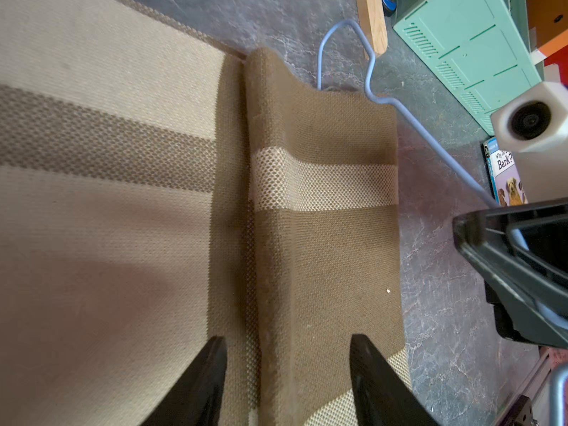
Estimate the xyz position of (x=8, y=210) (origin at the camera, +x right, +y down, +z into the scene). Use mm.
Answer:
(-103, -1, 92)

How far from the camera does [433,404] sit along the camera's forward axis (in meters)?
0.256

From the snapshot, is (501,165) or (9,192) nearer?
(9,192)

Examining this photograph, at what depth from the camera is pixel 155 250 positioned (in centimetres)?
11.8

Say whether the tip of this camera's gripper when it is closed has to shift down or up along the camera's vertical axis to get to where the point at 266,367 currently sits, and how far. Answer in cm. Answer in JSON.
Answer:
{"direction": "down", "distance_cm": 2.5}

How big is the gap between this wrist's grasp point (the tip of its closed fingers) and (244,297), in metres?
0.053

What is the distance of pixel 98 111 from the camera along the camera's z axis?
11.0 cm

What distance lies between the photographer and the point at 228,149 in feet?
0.474

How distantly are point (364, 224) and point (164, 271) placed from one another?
0.466 ft

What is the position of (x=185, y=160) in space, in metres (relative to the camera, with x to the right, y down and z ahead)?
(-0.053, -0.027, 0.129)

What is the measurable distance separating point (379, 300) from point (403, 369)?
5.8cm

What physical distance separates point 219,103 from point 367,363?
14.3 centimetres

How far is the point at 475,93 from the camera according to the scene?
360mm

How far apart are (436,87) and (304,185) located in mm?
314

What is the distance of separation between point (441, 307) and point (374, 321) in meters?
0.159

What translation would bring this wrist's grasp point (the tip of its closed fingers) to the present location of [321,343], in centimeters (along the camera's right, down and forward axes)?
(2.3, 3.1, 6.2)

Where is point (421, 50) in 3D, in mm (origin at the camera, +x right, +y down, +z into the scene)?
(181, -199, 308)

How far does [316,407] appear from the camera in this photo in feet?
0.470

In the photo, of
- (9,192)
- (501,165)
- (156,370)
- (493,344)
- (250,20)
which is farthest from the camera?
(501,165)

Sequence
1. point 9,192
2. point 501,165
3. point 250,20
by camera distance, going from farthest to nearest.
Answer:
point 501,165 > point 250,20 > point 9,192

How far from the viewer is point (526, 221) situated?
100mm

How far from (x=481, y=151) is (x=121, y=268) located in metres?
0.545

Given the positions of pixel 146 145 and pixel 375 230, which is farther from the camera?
pixel 375 230

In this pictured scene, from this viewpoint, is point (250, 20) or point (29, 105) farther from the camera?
point (250, 20)

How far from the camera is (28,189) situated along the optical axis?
9.5 cm

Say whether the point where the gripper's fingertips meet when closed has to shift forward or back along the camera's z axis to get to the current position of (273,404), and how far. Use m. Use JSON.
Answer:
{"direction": "forward", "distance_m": 0.026}

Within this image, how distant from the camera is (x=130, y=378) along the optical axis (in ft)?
0.354
